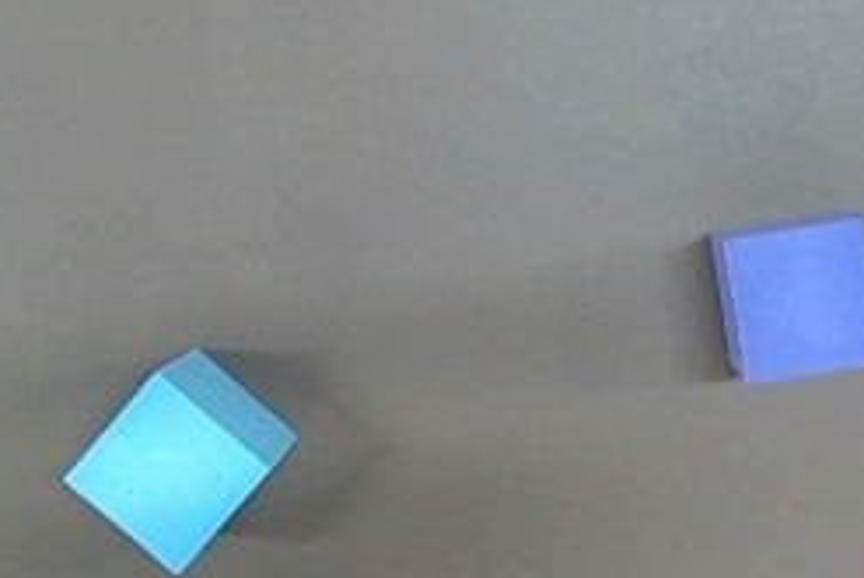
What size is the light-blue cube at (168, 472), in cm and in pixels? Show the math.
Physical size ~ 7.4 cm
Edges: (121, 527), (243, 388)
Apparent size = sqrt((243 - 121)**2 + (527 - 388)**2) = 185 px
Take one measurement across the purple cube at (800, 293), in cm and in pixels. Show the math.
Physical size ~ 6.1 cm
Edges: (789, 221), (813, 373)
Apparent size = sqrt((813 - 789)**2 + (373 - 221)**2) = 154 px
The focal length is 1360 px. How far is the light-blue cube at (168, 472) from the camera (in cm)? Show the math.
Distance = focal length * physical size / apparent size = 1360 * 7.4 / 185 = 54.4 cm
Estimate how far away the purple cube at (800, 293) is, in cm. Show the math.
Distance = focal length * physical size / apparent size = 1360 * 6.1 / 154 = 53.9 cm
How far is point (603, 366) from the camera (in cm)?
60.5
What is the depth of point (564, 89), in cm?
59.8
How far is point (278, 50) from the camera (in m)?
0.595
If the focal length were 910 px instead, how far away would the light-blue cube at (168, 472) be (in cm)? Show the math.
Distance = focal length * physical size / apparent size = 910 * 7.4 / 185 = 36.4 cm
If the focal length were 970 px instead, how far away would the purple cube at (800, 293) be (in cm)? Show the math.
Distance = focal length * physical size / apparent size = 970 * 6.1 / 154 = 38.4 cm
